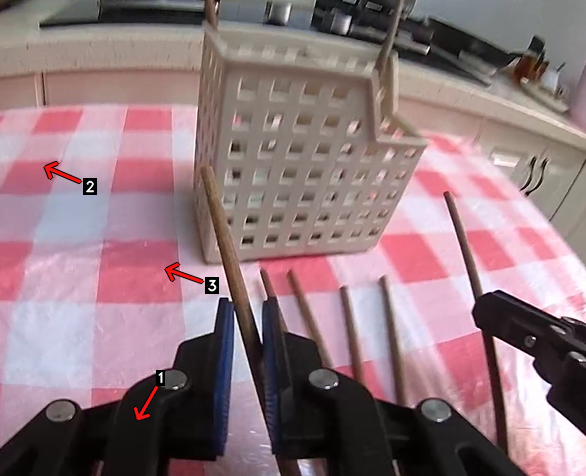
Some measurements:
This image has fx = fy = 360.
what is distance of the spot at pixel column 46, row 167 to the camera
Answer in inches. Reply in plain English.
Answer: Depth: 11.2 in.
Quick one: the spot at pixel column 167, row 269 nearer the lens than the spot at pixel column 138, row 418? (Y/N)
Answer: N.
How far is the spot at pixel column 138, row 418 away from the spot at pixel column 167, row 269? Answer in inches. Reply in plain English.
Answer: Around 7.3 in, point to point.
